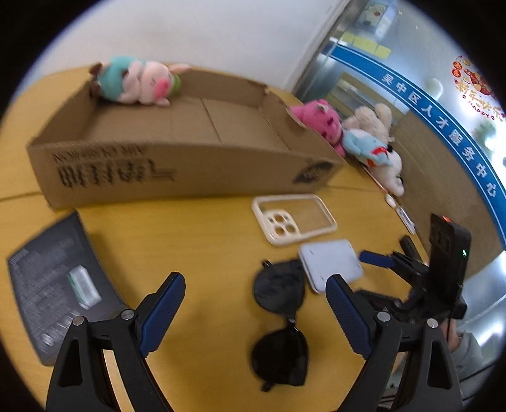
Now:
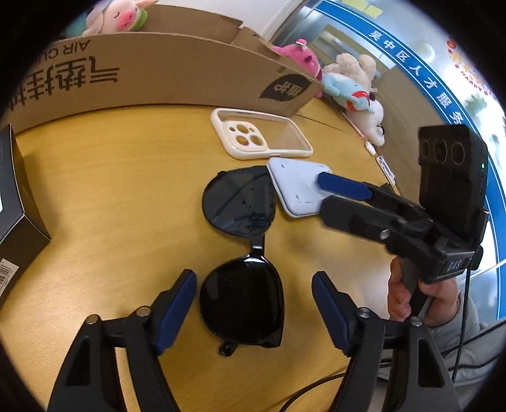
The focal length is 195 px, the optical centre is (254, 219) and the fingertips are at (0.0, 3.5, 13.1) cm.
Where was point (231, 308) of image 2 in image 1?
[272, 362]
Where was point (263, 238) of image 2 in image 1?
[295, 314]
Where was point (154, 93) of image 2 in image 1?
[205, 188]
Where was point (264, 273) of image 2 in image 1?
[296, 337]
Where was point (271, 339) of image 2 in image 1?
[299, 380]
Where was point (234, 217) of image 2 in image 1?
[276, 300]
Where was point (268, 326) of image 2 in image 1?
[297, 372]
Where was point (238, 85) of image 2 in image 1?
[275, 177]
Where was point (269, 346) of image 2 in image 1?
[297, 385]
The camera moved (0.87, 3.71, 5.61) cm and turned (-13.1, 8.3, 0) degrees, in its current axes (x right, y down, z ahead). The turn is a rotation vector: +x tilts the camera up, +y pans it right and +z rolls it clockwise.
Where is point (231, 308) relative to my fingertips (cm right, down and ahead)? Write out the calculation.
Match in image 1: (272, 362)
Lens distortion: too large to triangulate
Depth by eye ≈ 11.3 cm
Right of the camera ≈ -1.5 cm
Down from the camera ≈ 5.6 cm
Offset = (right, down, depth) - fingertips = (-1.5, 5.6, 11.3) - (0.0, 3.5, 13.1) = (-1.5, 2.1, -1.8) cm
If I closed now, would that point be between the fingertips? maybe
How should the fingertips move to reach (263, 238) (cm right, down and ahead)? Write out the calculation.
Match in image 1: (295, 314)
Lens distortion: too large to triangulate
Depth by eye ≈ 14.4 cm
Right of the camera = (x - centre x) * depth / focal length = (263 - 254) * 14.4 / 195 = 0.7 cm
Down from the camera = (y - centre y) * depth / focal length = (238 - 219) * 14.4 / 195 = 1.4 cm
Offset = (right, down, depth) - fingertips = (0.7, 1.4, 14.4) - (0.0, 3.5, 13.1) = (0.7, -2.1, 1.3) cm
If I closed now, would that point be between the fingertips? no
